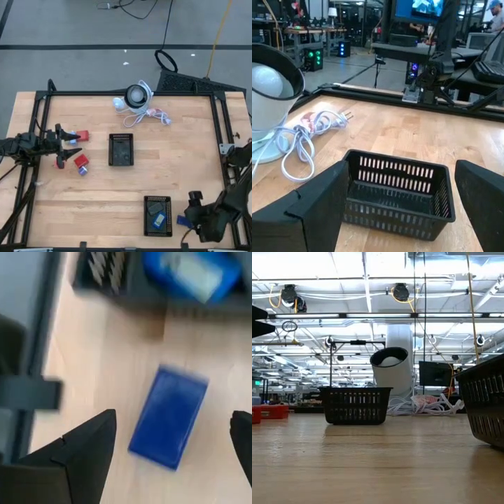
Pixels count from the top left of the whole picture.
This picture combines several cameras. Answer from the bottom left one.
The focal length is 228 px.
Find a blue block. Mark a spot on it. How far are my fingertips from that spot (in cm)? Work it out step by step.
Where the fingertips would meet: at (171, 418), depth ≈ 10.9 cm
Blue block: at (168, 426), depth ≈ 14.2 cm
Ahead = object depth - fingertip depth = 14.2 - 10.9 = 3.3 cm
Right of the fingertips ≈ 0.1 cm
Down from the fingertips ≈ 1.1 cm
Straight-line distance = sqrt(ahead^2 + right^2 + down^2) = sqrt(3.3^2 + 0.1^2 + 1.1^2) = 3.5 cm
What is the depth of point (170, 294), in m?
0.167
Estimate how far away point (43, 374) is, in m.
0.175
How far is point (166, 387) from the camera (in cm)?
14.5
